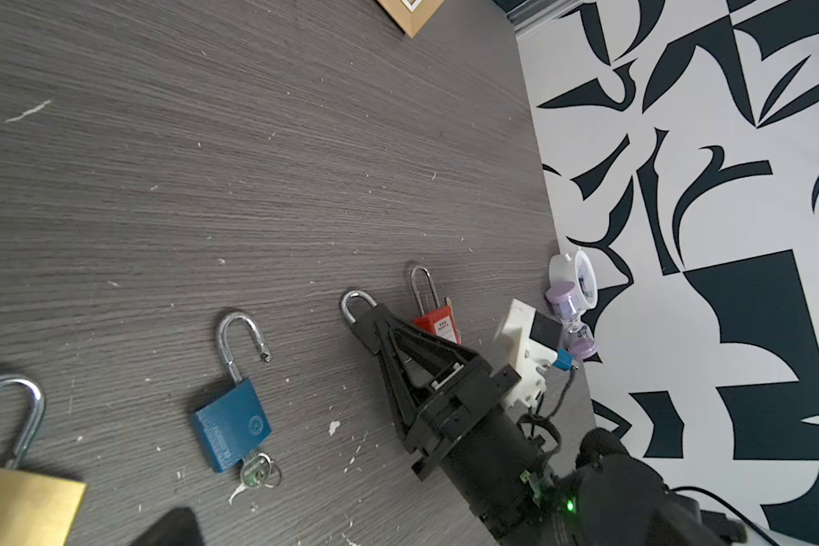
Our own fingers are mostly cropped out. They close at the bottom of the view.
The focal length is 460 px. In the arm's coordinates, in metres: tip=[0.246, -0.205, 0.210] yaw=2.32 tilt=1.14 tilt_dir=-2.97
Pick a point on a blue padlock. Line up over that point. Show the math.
Blue padlock: pixel (231, 423)
Where the gripper would land: (82, 513)
Offset right in the image ≈ 0.059 m
Offset up in the image ≈ 0.040 m
Image right, in the arm's axes = (cos(yaw), sin(yaw)) = (cos(2.32), sin(2.32)) = (-0.681, 0.732)
Image up, in the arm's axes = (-sin(yaw), cos(yaw)) = (-0.732, -0.681)
Move = offset right × image right + offset up × image up = 0.059 × (-0.681, 0.732) + 0.040 × (-0.732, -0.681) = (-0.069, 0.016) m
New position = tip + move = (0.246, -0.205) + (-0.069, 0.016) = (0.177, -0.189) m
Length of the move = √((-0.069)² + 0.016²) = 0.071 m
Lined up before the move (within 0.02 m)? 0.071 ≥ 0.02, so no
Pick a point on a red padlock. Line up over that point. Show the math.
Red padlock: pixel (441, 318)
Where the gripper would land: (82, 513)
Offset right in the image ≈ 0.244 m
Offset up in the image ≈ 0.140 m
Image right, in the arm's axes = (cos(yaw), sin(yaw)) = (cos(2.32), sin(2.32)) = (-0.681, 0.732)
Image up, in the arm's axes = (-sin(yaw), cos(yaw)) = (-0.732, -0.681)
Move = offset right × image right + offset up × image up = 0.244 × (-0.681, 0.732) + 0.140 × (-0.732, -0.681) = (-0.269, 0.083) m
New position = tip + move = (0.246, -0.205) + (-0.269, 0.083) = (-0.023, -0.122) m
Length of the move = √((-0.269)² + 0.083²) = 0.282 m
Lined up before the move (within 0.02 m)? 0.282 ≥ 0.02, so no
